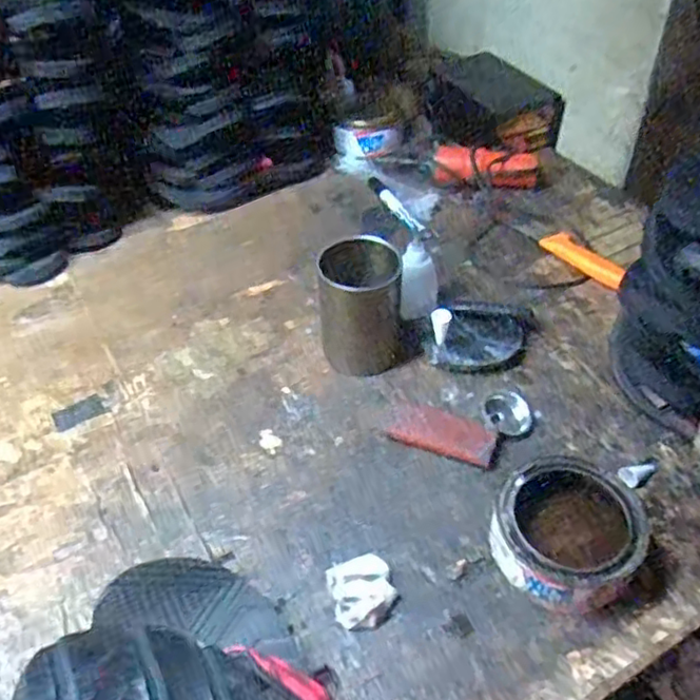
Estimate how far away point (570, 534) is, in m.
0.50
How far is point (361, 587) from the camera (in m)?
0.49
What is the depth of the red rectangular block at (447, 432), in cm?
60.9
